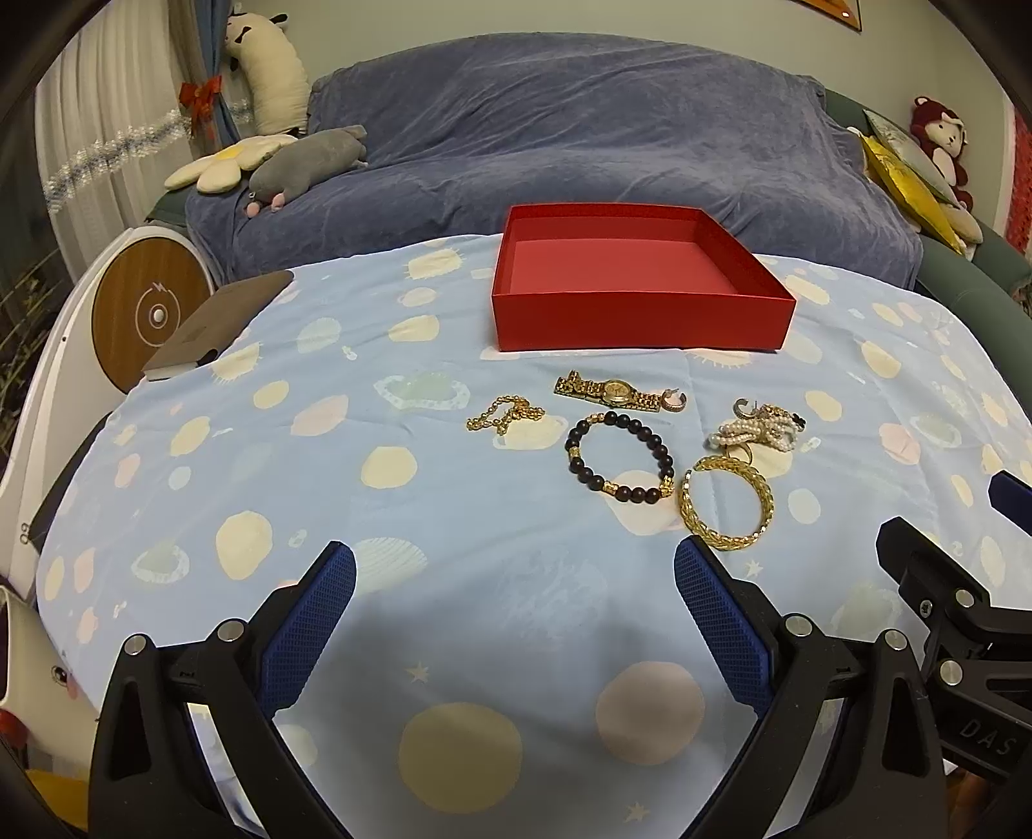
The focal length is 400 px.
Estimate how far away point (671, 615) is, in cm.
15.9
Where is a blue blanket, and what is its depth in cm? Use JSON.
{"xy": [489, 123], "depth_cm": 96.9}
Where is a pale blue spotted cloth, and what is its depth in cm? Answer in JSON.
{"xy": [517, 671], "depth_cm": 14.8}
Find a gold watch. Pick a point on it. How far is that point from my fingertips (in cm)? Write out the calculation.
Where the fingertips would meet: pixel (517, 538), depth ≈ 13.1 cm
Gold watch: pixel (614, 392), depth ≈ 25.6 cm
Ahead = object depth - fingertip depth = 25.6 - 13.1 = 12.5 cm
Right of the fingertips ≈ 6.3 cm
Down from the fingertips ≈ -6.2 cm
Total distance = √(ahead² + right² + down²) = √(12.5² + 6.3² + (-6.2)²) = 15.3 cm
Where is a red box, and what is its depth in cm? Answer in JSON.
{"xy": [582, 275], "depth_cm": 38.1}
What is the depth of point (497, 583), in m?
0.18
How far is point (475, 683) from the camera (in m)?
0.15
